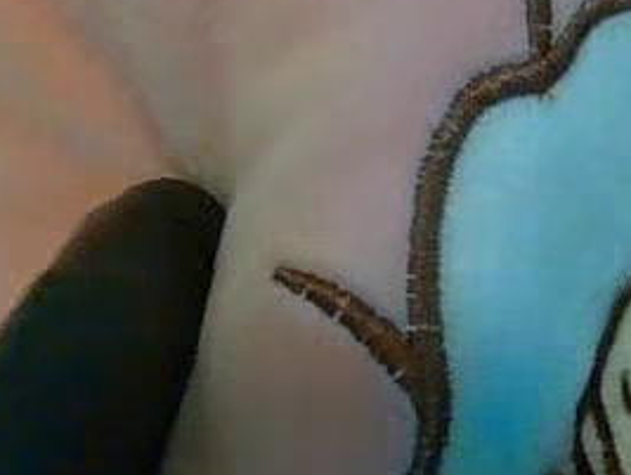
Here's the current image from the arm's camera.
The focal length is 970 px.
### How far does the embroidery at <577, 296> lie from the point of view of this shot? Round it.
8 cm from the camera.

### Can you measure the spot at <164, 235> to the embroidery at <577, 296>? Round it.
The distance is about 3 cm.

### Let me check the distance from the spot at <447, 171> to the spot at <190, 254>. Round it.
That's roughly 2 cm.

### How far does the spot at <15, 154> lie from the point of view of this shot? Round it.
11 cm.

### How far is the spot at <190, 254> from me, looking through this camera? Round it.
8 cm from the camera.

